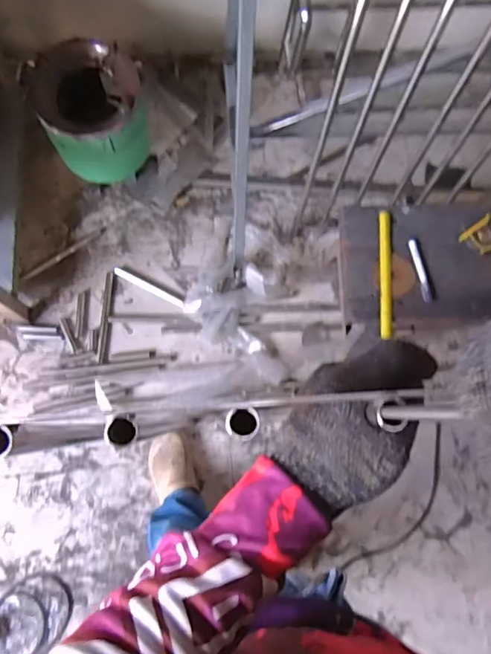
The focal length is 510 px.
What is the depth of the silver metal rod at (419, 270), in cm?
100.5
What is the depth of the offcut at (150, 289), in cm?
136.6
